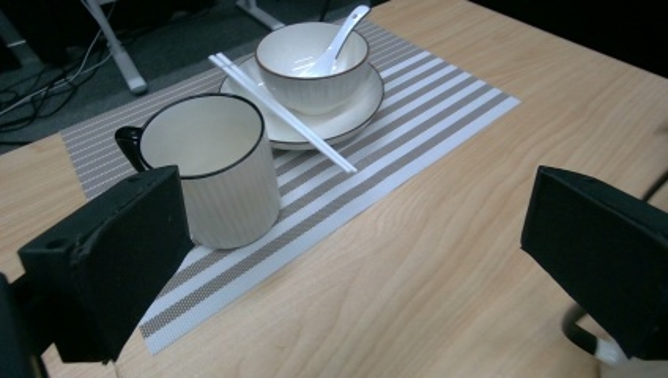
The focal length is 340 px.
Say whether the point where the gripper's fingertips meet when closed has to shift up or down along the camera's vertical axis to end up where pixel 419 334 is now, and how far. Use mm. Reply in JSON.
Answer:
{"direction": "down", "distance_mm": 110}

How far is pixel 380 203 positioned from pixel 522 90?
0.823 feet

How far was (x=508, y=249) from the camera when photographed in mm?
286

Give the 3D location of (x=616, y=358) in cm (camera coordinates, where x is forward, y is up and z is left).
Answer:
(20.7, -10.3, -17.2)

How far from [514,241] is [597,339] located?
9.3 centimetres

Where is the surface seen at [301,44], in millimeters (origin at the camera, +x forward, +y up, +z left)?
(388, 164, 37)

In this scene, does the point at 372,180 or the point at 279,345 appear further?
the point at 372,180

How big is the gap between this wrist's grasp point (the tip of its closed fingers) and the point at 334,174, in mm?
233

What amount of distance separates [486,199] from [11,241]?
43.2 cm

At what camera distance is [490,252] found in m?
0.284

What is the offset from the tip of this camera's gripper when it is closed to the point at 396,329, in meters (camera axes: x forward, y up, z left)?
(0.140, -0.107, -0.040)

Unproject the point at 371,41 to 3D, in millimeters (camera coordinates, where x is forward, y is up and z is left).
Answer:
(496, 214, -53)

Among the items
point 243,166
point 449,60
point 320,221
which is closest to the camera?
point 243,166

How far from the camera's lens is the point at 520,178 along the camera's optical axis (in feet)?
1.088

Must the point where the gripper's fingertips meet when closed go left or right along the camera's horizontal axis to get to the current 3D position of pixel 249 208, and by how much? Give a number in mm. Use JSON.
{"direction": "left", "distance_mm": 70}

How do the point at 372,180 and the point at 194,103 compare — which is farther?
the point at 372,180

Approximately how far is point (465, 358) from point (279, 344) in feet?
0.428

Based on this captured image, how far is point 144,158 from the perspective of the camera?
24.2 centimetres

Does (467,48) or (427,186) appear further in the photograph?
(467,48)

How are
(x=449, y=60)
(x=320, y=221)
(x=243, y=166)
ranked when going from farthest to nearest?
1. (x=449, y=60)
2. (x=320, y=221)
3. (x=243, y=166)

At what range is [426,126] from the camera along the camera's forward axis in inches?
14.96

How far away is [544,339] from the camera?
24.2cm

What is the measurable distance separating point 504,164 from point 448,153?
5.6 cm

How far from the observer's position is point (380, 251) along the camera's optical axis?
287 millimetres

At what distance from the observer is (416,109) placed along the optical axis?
398 mm

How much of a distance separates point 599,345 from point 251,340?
227 mm

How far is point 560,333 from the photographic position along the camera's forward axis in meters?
0.244
